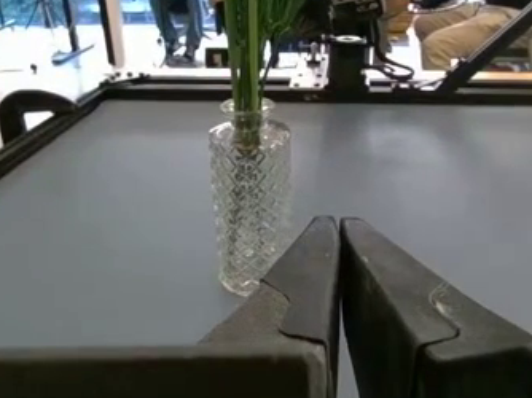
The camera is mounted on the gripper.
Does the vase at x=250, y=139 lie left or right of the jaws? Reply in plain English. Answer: The vase lies to the gripper's left.
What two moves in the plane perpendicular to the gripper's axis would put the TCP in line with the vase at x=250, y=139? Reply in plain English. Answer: In the tool frame, pointing the fingers straight at the vase at x=250, y=139 calls for a shift of 3.6 centimeters to the left and 5.0 centimeters down.
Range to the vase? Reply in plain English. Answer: From the lens, the vase is about 33.3 centimeters away.
